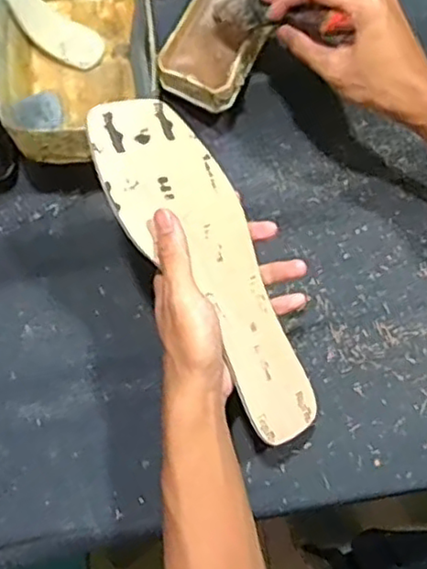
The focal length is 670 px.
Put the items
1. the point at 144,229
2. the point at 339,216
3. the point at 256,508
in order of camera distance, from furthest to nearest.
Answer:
the point at 339,216 → the point at 256,508 → the point at 144,229

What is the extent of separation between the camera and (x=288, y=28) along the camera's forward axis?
1.689ft

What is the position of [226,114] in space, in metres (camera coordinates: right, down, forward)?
(0.012, -0.150, 0.609)

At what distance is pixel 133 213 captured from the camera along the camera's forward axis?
435mm

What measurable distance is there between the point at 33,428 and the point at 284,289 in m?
0.228

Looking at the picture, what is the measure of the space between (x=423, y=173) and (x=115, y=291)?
29.1 cm

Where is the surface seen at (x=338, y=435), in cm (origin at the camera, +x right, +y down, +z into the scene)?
(9.8, 11.8, 51.6)

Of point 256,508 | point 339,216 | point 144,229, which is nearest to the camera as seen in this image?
point 144,229

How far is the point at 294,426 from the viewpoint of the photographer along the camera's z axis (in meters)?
0.464

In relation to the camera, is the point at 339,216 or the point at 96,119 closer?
the point at 96,119

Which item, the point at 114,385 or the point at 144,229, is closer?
the point at 144,229

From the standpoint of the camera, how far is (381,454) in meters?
0.508

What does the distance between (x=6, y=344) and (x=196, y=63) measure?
0.282m

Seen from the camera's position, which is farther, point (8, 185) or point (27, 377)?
point (8, 185)

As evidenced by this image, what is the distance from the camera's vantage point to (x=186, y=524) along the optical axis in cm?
41.3

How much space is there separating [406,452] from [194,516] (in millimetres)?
187

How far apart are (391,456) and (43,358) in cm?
28.6

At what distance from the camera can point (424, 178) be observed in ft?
1.972

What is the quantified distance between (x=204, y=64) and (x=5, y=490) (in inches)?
15.05

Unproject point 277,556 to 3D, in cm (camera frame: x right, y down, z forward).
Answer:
(12.1, 51.9, 124.8)

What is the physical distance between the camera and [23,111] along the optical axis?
56.7 cm

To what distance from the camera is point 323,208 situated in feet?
1.914

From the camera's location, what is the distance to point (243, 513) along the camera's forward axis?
430 millimetres
